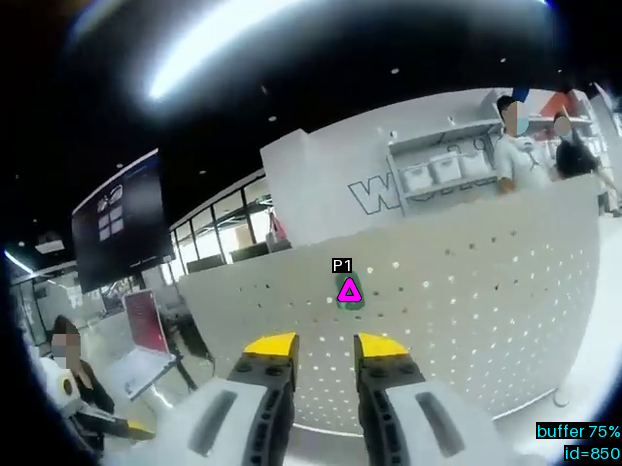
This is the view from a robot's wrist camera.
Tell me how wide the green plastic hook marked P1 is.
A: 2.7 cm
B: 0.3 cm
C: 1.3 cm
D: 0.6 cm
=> A
